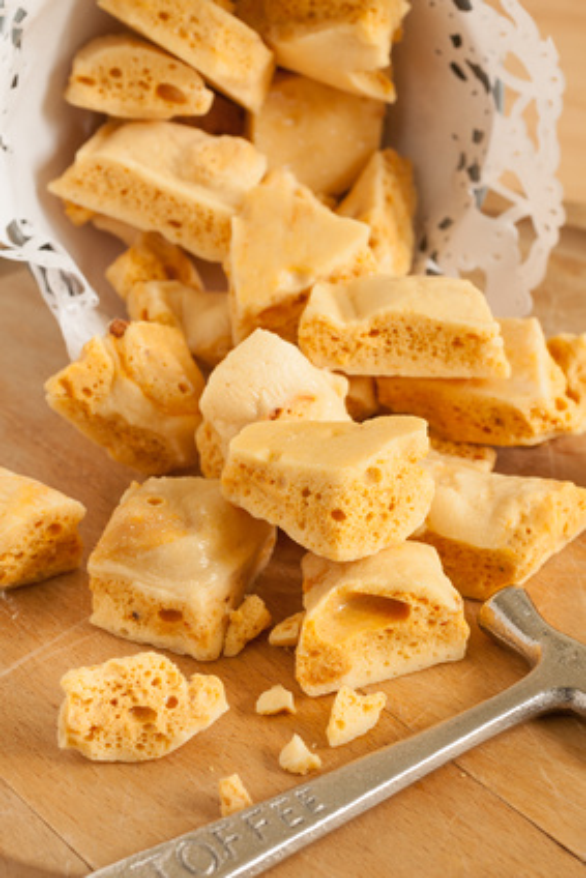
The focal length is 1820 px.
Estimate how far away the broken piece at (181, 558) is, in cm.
47.1
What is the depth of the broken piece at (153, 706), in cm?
43.5
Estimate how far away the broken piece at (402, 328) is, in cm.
52.3
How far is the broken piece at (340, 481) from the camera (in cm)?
46.1
